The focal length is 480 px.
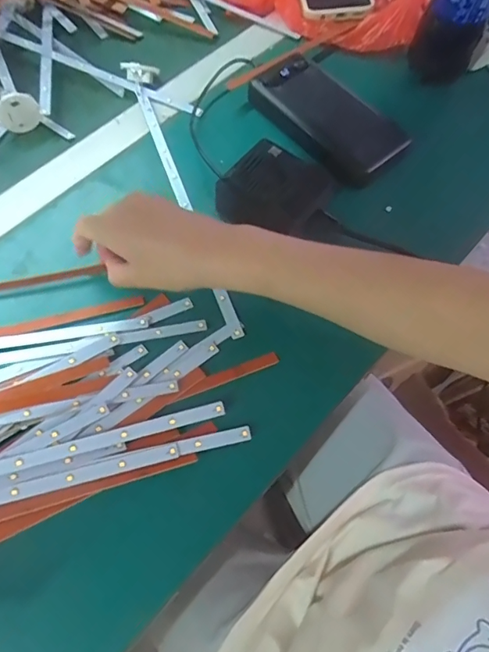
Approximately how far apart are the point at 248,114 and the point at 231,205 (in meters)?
0.12

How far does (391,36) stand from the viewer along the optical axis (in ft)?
1.58

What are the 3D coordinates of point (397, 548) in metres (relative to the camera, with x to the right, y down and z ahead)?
(0.127, 0.186, 0.401)

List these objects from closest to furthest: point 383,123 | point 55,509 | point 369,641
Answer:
point 55,509 → point 369,641 → point 383,123

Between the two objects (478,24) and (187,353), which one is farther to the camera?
(478,24)

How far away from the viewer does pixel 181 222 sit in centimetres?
31.5

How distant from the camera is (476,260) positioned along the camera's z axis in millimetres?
1308

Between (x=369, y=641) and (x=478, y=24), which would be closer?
(x=369, y=641)

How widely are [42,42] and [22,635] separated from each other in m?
0.53

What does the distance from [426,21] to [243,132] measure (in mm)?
206

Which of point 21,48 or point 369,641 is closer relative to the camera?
point 369,641

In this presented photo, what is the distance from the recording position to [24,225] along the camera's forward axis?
1.365 ft

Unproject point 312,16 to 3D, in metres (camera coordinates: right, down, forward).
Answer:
(0.073, -0.335, 0.522)

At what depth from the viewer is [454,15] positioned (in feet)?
1.43

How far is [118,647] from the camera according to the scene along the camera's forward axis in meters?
0.30

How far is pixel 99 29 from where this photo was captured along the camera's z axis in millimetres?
522

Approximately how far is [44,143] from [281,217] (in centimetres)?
25.4

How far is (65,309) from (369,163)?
29.4 centimetres

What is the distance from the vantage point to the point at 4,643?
286 mm

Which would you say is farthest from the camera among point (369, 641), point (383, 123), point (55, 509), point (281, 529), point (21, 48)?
point (281, 529)

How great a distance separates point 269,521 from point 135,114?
1.713ft

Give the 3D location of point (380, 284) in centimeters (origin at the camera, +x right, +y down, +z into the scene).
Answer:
(8.8, -2.7, 31.2)

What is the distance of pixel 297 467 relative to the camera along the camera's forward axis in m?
0.53
